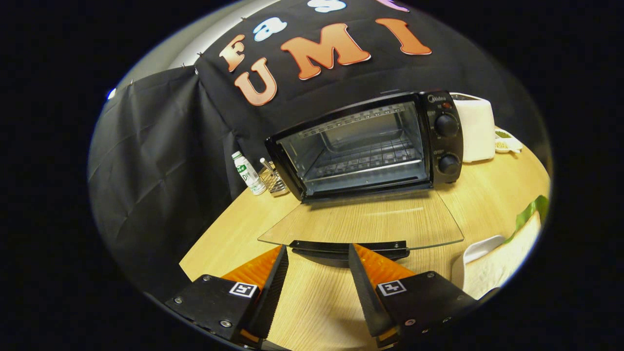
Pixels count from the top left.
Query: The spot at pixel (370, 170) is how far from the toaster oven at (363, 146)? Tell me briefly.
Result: Looks like 148 millimetres.
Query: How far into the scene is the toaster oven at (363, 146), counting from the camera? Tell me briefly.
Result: It's 413 millimetres away.
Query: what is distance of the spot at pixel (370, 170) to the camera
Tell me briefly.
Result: Roughly 293 millimetres from the viewpoint.
